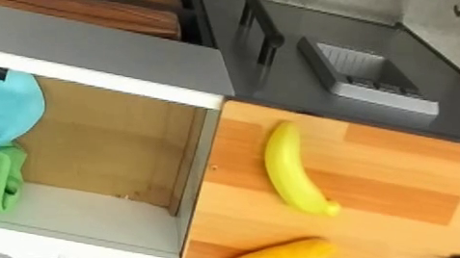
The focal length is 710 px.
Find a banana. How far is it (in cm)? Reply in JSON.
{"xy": [299, 193], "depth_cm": 62.9}
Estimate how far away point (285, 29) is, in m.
0.945
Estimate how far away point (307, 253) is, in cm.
65.9
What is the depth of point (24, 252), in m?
0.688
